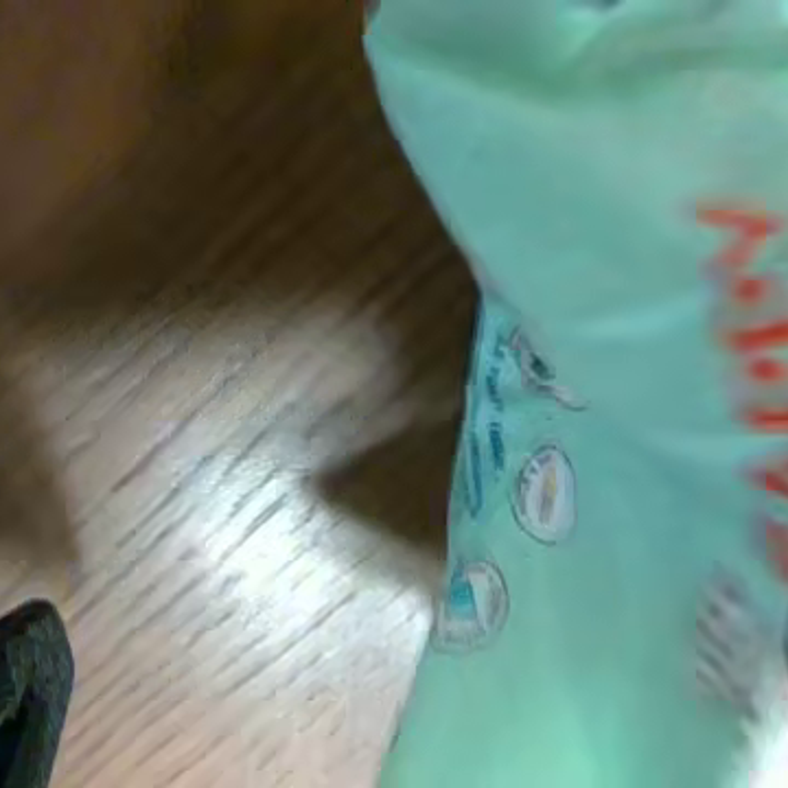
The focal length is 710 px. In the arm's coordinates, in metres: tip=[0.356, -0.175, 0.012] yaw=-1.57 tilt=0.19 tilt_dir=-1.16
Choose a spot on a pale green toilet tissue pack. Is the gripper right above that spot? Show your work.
Pale green toilet tissue pack: pixel (646, 543)
Going straight down, the gripper lands at: (384, 557)
Gap right in the image ≈ 0.026 m
Gap up in the image ≈ 0.020 m
Image right, in the arm's axes = (cos(yaw), sin(yaw)) = (cos(-1.57), sin(-1.57)) = (0.001, -1.000)
Image up, in the arm's axes = (-sin(yaw), cos(yaw)) = (1.000, 0.001)
Move = gap right × image right + gap up × image up = 0.026 × (0.001, -1.000) + 0.020 × (1.000, 0.001) = (0.020, -0.026) m
New position = tip + move = (0.356, -0.175) + (0.020, -0.026) = (0.376, -0.201) m
Length of the move = √(0.020² + (-0.026)²) = 0.033 m
Lined up (within 0.02 m)? 0.033 ≥ 0.02, so no
